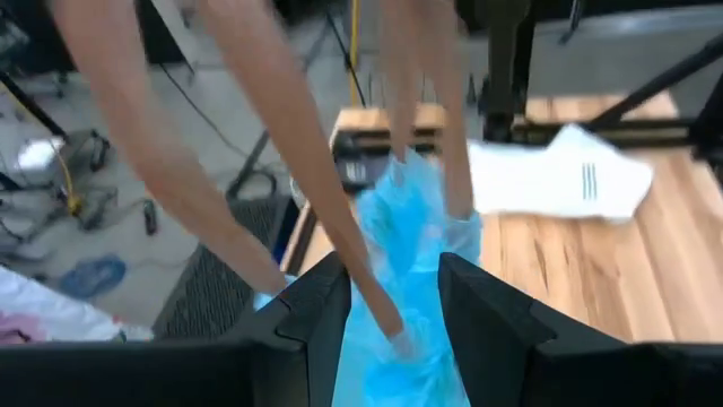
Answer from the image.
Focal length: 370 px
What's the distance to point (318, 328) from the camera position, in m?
0.065 meters
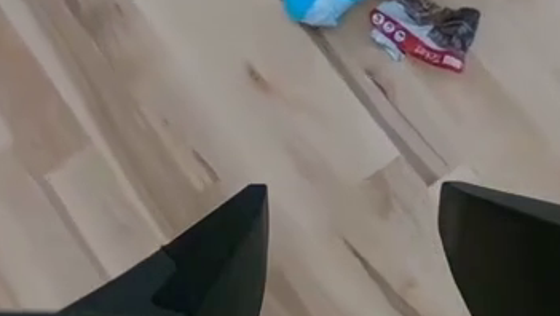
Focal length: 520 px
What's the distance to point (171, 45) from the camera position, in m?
0.393 meters
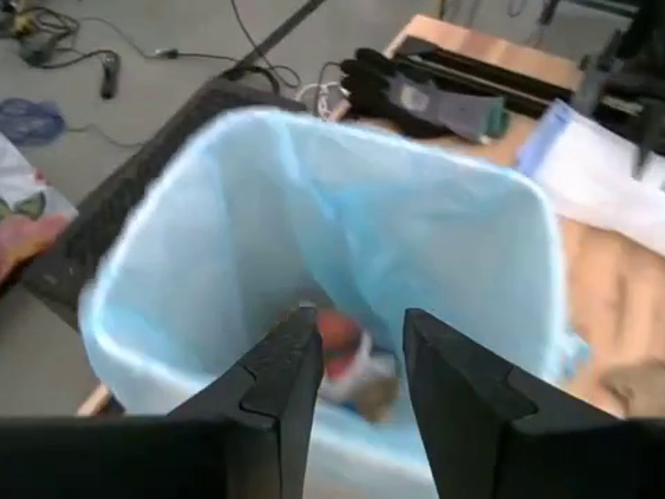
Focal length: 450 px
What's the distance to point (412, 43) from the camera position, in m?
0.806 meters
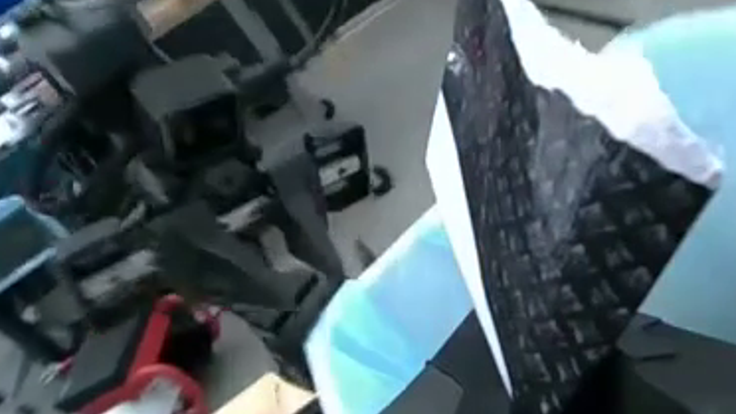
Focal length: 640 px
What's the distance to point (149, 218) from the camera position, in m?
0.344 meters
